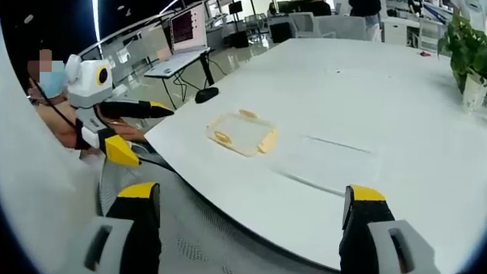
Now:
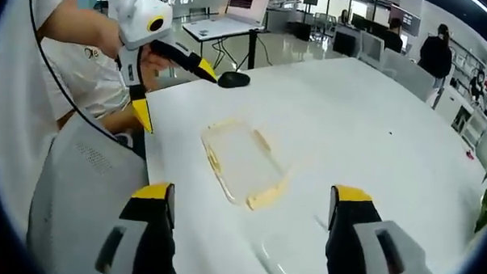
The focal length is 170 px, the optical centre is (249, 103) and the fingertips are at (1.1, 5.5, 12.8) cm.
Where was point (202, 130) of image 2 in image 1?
[204, 131]
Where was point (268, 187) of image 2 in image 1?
[266, 133]
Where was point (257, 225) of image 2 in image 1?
[272, 159]
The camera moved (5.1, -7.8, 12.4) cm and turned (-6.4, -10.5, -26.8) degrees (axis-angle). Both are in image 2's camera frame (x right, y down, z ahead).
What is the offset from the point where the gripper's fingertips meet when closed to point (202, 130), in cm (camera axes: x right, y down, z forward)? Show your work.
Same point in image 1: (204, 131)
Lens distortion: small
Corrected for the turn = (204, 131) rotated by (6.4, 10.5, 26.8) degrees = (232, 96)
Shift in y = 96 - 130 = -34 px
Pixels from centre = 96 - 103 = -7 px
Depth = (focal length · move down - pixels from centre · move ahead) / shift = (170 · (-7.8) - (-7) · 12.4) / (-34) = (-1326 - (-86.8)) / (-34) = -1239.2 / (-34) = 36.4 cm
Right of the camera ≈ -10.4 cm
Down from the camera ≈ 5.9 cm
From the fingertips = (right, down, depth) - fingertips = (-10.4, 5.9, 36.4) - (1.1, 5.5, 12.8) = (-11.5, 0.4, 23.6) cm
Between the fingers? no
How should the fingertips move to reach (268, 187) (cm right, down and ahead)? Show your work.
Same point in image 1: (266, 133)
Lens distortion: too large to triangulate
Depth by eye ≈ 26.1 cm
Right of the camera ≈ 3.3 cm
Down from the camera ≈ 14.0 cm
From the fingertips = (right, down, depth) - fingertips = (3.3, 14.0, 26.1) - (1.1, 5.5, 12.8) = (2.2, 8.5, 13.3) cm
Between the fingers? no
